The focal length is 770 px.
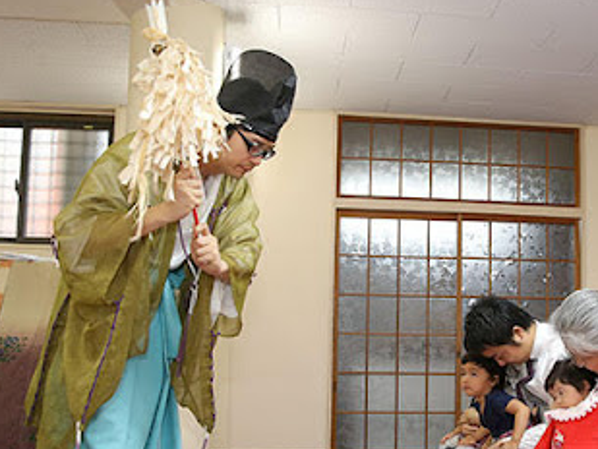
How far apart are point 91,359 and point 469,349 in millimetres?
1529

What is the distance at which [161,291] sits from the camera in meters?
2.28

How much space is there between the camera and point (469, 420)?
3.44 meters

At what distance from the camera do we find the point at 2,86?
17.0 feet

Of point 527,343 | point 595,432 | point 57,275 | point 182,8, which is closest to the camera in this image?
point 595,432

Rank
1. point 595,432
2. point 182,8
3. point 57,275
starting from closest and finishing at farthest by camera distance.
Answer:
point 595,432 < point 182,8 < point 57,275

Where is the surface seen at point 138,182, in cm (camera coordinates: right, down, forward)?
(-41, -10, 207)

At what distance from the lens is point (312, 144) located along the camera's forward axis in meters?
5.08

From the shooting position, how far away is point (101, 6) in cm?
378

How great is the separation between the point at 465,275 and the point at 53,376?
3.33 meters

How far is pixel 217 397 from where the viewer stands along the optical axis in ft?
14.7

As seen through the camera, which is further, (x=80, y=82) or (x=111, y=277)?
(x=80, y=82)

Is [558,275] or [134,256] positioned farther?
[558,275]

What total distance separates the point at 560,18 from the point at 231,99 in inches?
81.5

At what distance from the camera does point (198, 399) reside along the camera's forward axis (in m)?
2.27

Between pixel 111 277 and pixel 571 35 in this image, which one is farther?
pixel 571 35

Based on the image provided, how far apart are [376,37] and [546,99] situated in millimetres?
1368

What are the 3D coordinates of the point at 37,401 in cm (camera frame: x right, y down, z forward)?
(-76, 52, 234)

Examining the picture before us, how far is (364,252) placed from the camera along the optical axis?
5106mm

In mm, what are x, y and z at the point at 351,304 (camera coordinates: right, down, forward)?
(350, 535, 5071)

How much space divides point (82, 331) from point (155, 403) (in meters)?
0.32

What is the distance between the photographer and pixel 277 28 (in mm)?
3955

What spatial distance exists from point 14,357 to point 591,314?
3414 millimetres
